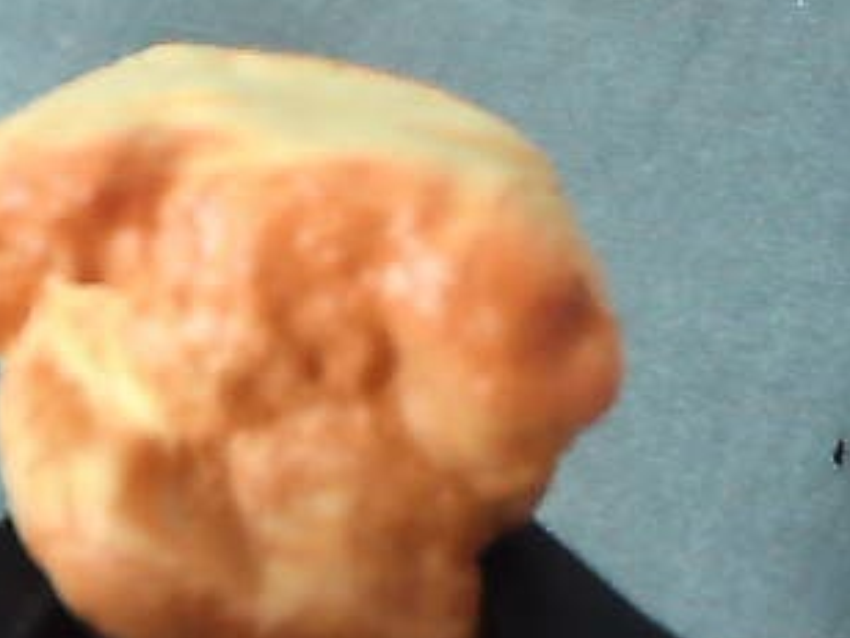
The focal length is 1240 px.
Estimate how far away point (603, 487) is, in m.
0.30
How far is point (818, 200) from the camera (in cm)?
30.7
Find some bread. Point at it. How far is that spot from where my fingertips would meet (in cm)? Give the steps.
Where the fingertips would meet: at (269, 469), depth ≈ 12.3 cm
Bread: at (282, 296), depth ≈ 7.9 cm
Ahead = object depth − fingertip depth = 7.9 − 12.3 = -4.4 cm
Right of the fingertips ≈ 0.0 cm
Down from the fingertips ≈ -2.2 cm
Total distance = √(ahead² + right² + down²) = √((-4.4)² + 0.0² + (-2.2)²) = 4.9 cm
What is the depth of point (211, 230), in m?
0.08
